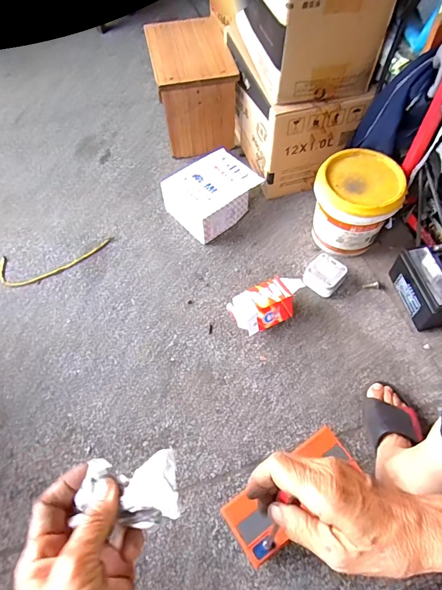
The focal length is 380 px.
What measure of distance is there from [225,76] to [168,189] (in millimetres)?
295

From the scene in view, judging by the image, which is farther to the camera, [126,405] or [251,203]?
[251,203]

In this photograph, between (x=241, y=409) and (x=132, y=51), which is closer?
(x=241, y=409)

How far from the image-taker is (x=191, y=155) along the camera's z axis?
1.054 meters

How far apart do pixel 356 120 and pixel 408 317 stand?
0.438m

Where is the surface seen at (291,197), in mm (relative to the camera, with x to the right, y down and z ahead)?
(180, -250, 987)

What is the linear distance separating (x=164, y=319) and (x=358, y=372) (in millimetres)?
405

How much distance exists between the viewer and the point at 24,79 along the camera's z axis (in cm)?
125.1

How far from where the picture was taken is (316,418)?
0.700 metres

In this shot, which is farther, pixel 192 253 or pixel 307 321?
pixel 192 253

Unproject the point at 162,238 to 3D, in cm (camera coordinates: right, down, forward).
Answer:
(-14.2, -13.7, 92.8)

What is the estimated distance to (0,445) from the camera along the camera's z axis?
0.682 m

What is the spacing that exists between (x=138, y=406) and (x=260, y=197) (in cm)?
58.9

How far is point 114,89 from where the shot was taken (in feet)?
4.008

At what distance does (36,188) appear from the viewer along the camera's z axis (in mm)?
1016

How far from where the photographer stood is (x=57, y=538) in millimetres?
265

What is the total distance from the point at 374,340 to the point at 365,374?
0.077 m

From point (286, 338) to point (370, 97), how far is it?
1.759 ft

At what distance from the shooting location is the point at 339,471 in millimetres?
282

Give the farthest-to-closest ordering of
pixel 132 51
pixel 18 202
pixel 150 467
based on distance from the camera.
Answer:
pixel 132 51 > pixel 18 202 > pixel 150 467

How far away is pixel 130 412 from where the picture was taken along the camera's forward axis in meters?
0.715

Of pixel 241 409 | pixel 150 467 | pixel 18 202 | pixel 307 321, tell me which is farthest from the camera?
pixel 18 202

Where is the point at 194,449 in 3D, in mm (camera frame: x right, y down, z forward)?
(-47, 272, 678)
